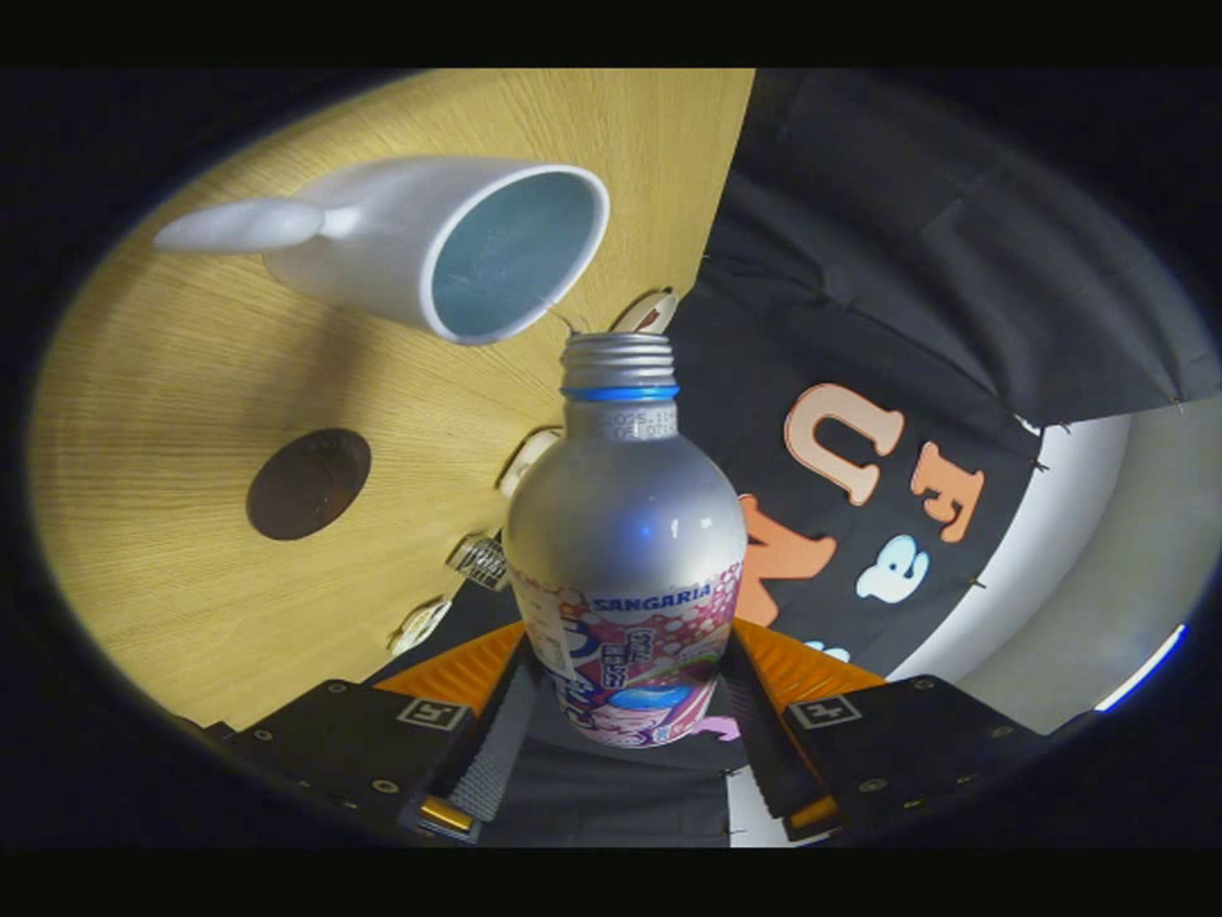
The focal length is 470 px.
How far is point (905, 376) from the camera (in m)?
1.047
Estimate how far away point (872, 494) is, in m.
0.985
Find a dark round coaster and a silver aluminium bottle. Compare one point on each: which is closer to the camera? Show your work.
Dark round coaster: pixel (308, 483), depth: about 24.8 cm
Silver aluminium bottle: pixel (623, 535), depth: about 8.6 cm
Comparison: 8.6 < 24.8
Closer: silver aluminium bottle
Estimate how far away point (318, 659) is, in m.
0.410
